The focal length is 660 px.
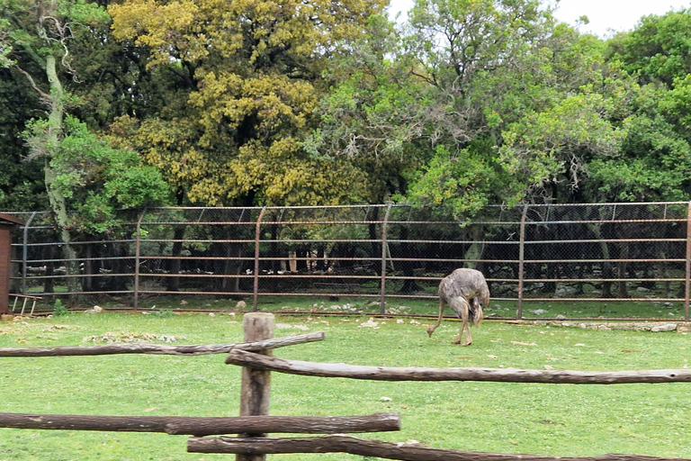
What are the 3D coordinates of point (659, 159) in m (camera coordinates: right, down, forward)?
(8.57, -1.93, 18.14)

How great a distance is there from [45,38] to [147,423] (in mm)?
17223

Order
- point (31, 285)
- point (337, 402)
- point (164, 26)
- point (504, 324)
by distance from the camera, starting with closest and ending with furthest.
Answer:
point (337, 402) → point (504, 324) → point (164, 26) → point (31, 285)

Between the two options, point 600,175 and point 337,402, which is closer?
point 337,402

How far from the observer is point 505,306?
64.5 feet

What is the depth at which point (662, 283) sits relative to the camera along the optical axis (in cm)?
2305

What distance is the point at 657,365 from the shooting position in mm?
10008

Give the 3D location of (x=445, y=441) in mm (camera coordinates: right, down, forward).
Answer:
(882, 1854, 5836)

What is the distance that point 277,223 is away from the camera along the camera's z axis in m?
16.2

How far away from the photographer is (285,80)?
1972 cm

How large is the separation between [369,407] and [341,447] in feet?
10.2

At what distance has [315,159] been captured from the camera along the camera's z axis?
19.4 metres

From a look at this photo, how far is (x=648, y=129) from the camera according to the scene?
723 inches

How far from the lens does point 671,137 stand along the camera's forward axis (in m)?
18.2

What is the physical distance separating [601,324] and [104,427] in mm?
13501

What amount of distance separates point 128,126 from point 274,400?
48.8 ft

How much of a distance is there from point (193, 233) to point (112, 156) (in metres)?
3.66

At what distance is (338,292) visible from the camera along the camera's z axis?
20.3 m

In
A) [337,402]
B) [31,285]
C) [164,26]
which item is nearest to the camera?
[337,402]

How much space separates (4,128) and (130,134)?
3.97 meters

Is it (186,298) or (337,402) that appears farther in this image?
(186,298)

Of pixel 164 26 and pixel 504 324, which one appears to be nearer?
pixel 504 324

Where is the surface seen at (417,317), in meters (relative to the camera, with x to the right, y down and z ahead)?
(1.79, 2.18, 16.64)
